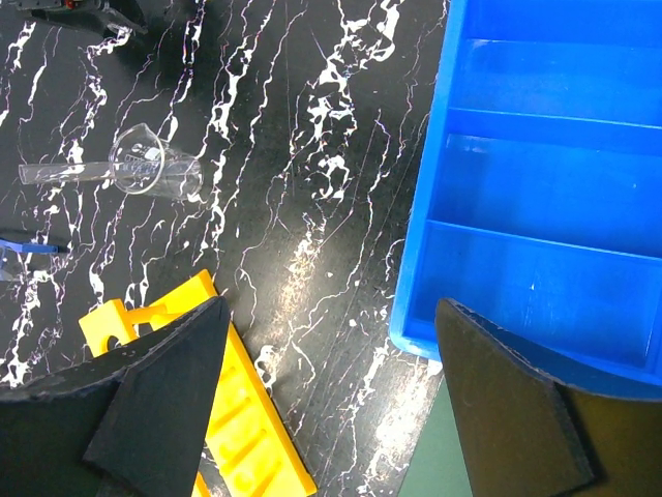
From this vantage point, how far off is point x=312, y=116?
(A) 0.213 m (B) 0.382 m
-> (B)
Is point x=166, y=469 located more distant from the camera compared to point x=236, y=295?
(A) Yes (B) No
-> (B)
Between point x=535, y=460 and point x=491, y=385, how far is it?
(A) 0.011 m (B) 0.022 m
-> (B)
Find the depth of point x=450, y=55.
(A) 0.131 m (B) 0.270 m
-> (B)
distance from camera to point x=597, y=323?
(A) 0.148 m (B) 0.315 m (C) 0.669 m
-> (B)
